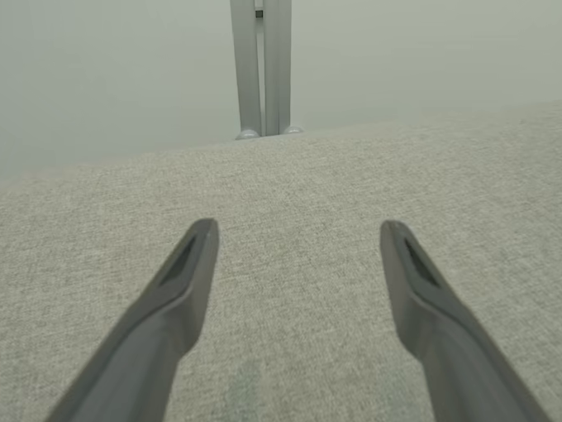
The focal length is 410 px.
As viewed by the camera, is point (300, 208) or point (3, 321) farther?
point (300, 208)

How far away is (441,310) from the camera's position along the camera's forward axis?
0.247 ft

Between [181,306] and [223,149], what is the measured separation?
228 millimetres

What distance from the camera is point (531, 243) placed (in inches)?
7.27

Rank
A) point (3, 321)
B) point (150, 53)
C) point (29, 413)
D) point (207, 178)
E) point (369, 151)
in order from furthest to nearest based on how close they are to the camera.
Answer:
1. point (150, 53)
2. point (369, 151)
3. point (207, 178)
4. point (3, 321)
5. point (29, 413)

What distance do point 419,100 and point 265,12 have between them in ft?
0.958

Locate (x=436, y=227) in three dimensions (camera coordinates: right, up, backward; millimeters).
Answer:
(76, -8, -195)

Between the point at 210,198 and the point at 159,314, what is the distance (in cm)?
15.1

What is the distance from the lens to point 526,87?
707mm

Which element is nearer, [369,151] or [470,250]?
[470,250]

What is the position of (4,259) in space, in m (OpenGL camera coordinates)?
(-0.126, -0.022, -0.184)

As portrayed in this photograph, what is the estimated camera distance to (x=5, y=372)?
0.446 feet

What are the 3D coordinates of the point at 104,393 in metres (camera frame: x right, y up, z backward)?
(-0.027, -0.028, -0.063)

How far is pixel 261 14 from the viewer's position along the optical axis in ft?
1.756

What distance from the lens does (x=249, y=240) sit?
19.1 centimetres

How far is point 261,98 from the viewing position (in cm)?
60.0

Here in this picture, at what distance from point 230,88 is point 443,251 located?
0.466m

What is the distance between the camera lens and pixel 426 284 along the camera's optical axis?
81 mm

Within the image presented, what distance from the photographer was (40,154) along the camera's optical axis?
1.811 feet

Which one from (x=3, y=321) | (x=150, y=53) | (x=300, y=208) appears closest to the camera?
(x=3, y=321)

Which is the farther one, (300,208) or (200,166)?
(200,166)

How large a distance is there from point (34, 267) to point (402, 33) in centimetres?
58.1
